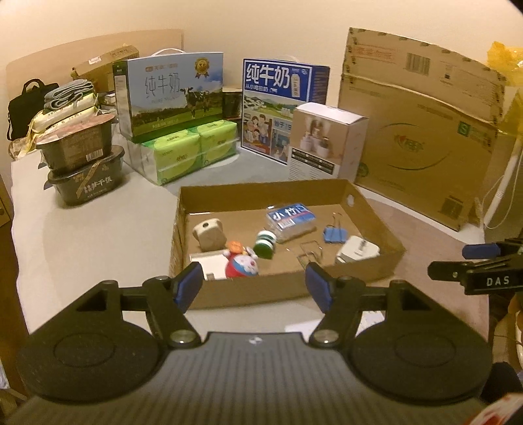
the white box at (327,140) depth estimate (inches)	18
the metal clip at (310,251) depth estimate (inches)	15
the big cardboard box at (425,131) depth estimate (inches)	16
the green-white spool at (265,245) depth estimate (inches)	14
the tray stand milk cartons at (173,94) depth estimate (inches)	20
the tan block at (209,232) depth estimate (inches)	14
